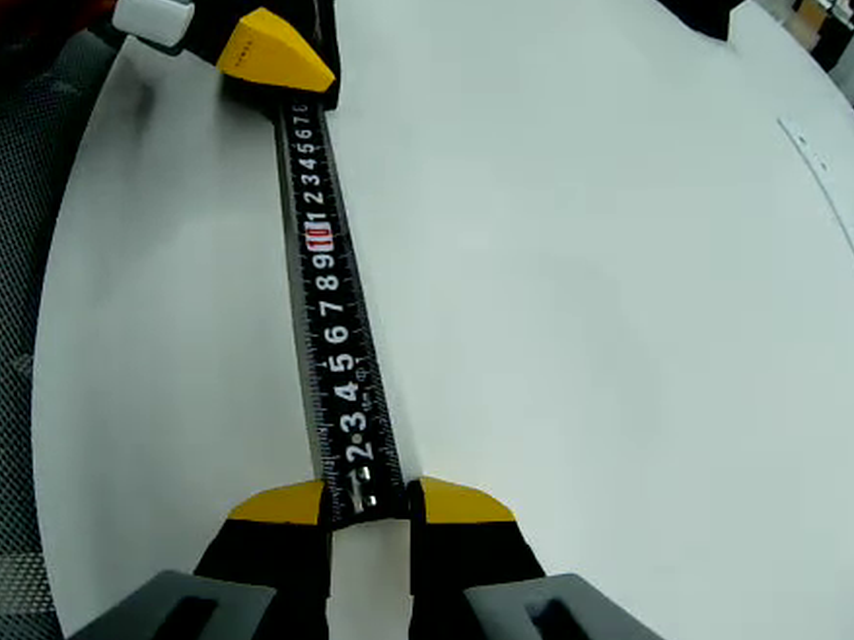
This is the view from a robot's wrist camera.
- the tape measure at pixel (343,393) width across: 0.02 meters
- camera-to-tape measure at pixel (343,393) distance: 0.12 meters
